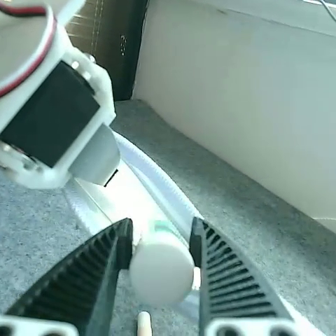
Estimate how far from the lens the point at (180, 131) is.
664 mm
Which is nearest the camera out of the point at (119, 73) and the pale wall near (262, 105)?
The pale wall near (262, 105)
distance from the pale wall near (262, 105) to the point at (180, 131)?
198 mm
What depth does the camera see the point at (220, 286) at?
91 mm
Measure the point at (119, 73) to the point at (101, 236), straight line.
669 mm
